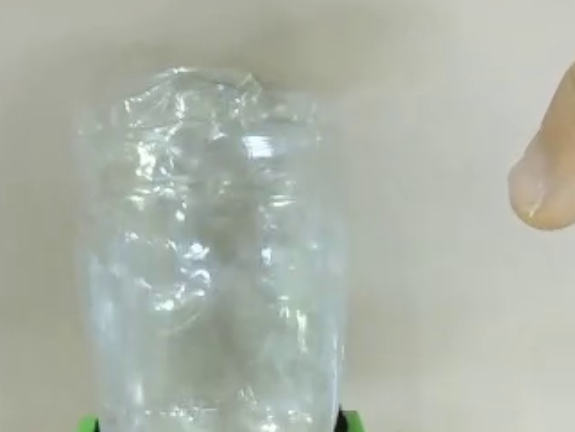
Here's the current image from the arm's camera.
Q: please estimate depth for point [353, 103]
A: Around 167 mm.
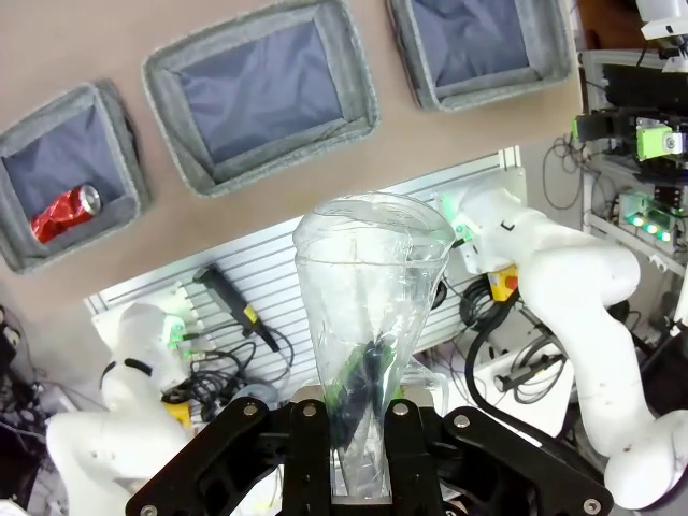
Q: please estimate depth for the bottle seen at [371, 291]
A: Around 120 mm.
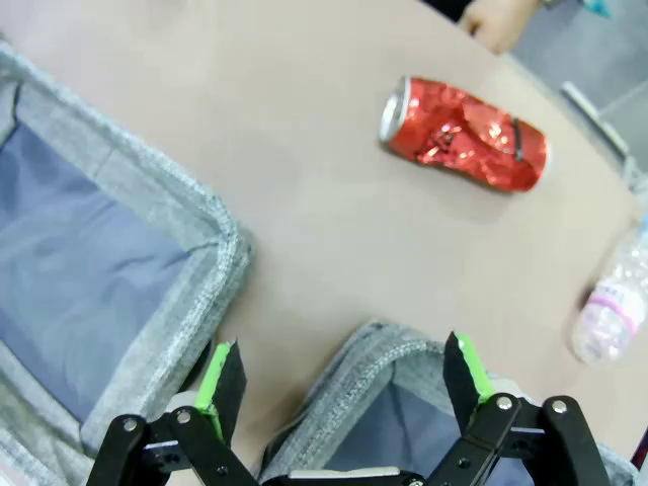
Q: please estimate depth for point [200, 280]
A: Around 232 mm.
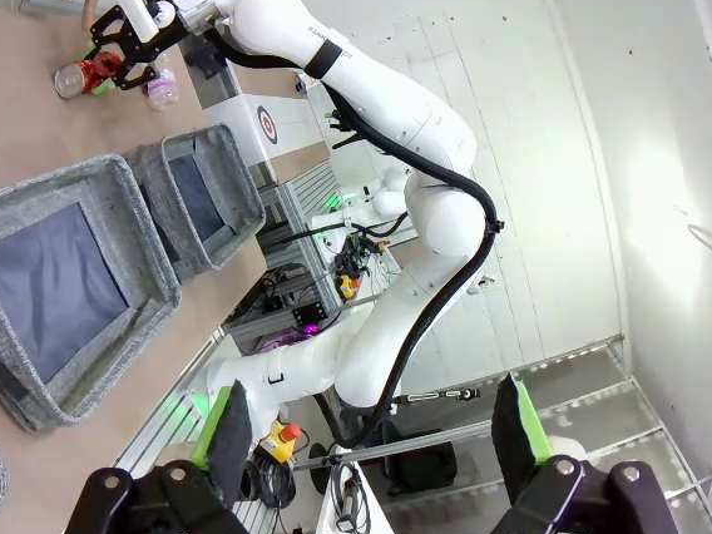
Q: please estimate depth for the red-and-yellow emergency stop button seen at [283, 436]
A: Around 998 mm.
